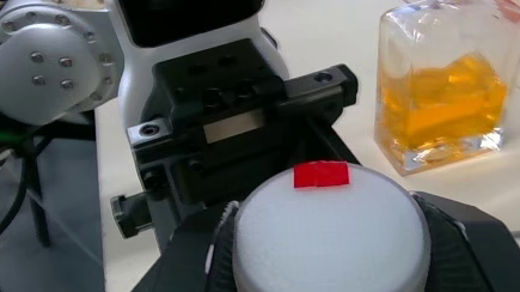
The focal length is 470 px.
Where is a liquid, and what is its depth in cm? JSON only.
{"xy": [440, 113], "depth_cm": 35.2}
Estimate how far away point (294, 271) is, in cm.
8.0
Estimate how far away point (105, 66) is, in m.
0.215
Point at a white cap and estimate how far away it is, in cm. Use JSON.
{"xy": [331, 262], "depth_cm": 8.1}
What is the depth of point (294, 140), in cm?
15.7
